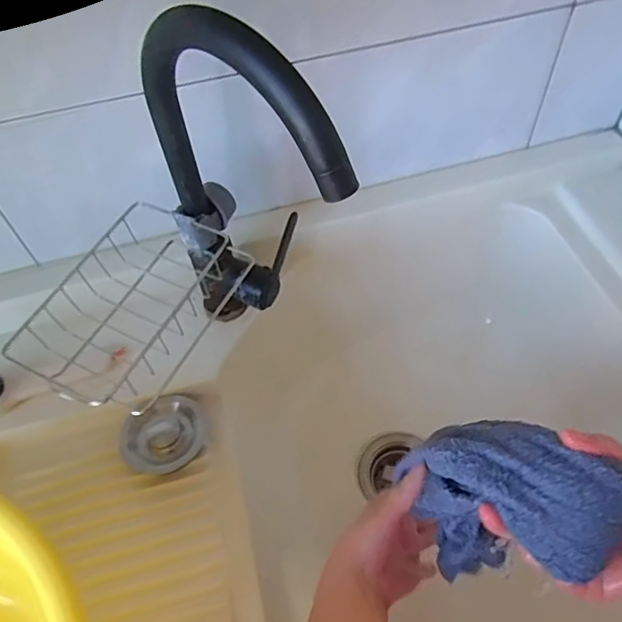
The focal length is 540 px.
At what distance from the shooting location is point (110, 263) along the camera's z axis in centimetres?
49.0

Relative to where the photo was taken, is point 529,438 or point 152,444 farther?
point 152,444

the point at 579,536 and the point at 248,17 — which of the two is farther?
the point at 248,17

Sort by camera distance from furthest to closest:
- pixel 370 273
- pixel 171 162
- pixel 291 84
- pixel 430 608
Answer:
pixel 370 273 → pixel 430 608 → pixel 171 162 → pixel 291 84

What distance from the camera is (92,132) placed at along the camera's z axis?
507mm

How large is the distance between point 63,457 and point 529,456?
0.45m

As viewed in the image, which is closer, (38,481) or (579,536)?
(579,536)

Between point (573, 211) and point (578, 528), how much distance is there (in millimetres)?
451

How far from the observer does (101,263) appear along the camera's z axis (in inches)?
19.07

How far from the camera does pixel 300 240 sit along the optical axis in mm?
621

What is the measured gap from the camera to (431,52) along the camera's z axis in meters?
0.56

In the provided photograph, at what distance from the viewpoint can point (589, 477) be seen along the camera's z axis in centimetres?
31.9

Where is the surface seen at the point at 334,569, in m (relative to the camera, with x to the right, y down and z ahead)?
(0.018, 0.199, 0.415)

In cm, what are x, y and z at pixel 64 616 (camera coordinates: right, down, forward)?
(-13.9, 17.3, 30.6)

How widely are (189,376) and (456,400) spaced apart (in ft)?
1.14

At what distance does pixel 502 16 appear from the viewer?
54.2 centimetres

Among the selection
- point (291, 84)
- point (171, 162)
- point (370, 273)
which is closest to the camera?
point (291, 84)

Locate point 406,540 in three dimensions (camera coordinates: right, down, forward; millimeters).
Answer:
(86, 206, 485)

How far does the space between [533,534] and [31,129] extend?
51.6cm

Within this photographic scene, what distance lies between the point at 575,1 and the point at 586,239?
0.25m

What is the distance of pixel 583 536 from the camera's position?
0.31 metres

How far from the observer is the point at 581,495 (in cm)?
31.6

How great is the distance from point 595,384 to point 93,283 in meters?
0.53
